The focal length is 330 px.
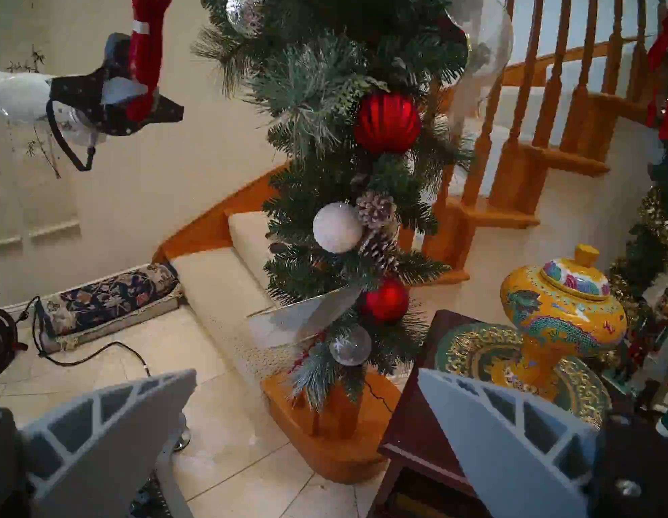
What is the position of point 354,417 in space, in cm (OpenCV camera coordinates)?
(5.9, 42.6, 85.2)

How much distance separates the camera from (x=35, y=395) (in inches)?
39.67

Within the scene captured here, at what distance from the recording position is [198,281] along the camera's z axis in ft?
5.117

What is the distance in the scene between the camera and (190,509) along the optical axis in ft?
2.577

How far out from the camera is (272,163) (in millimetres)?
1921

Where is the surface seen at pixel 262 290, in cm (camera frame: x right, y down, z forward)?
(-33.7, 14.6, 153.5)

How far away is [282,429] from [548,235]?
104.8 centimetres

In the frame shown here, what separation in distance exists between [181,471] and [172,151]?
1.407m

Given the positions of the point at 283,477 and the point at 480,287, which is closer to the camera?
the point at 283,477

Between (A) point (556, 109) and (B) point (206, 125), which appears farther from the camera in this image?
(B) point (206, 125)

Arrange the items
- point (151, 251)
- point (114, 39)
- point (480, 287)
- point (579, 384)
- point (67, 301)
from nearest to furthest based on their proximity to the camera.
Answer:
point (114, 39)
point (579, 384)
point (480, 287)
point (67, 301)
point (151, 251)

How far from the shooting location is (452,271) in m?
1.012

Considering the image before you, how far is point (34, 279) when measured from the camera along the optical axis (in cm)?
130.0

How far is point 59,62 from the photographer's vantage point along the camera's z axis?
3.553ft

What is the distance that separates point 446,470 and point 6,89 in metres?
0.770

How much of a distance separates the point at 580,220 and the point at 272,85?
38.59 inches

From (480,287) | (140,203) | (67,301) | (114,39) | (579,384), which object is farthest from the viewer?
(140,203)

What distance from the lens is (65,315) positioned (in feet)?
4.100

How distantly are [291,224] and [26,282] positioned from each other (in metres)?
1.584

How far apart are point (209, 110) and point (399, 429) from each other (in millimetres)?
1687

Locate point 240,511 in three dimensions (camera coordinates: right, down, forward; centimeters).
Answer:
(-25.9, 71.4, 80.4)

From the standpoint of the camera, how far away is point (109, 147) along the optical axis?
134.8 cm

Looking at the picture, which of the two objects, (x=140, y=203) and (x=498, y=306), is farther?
(x=140, y=203)
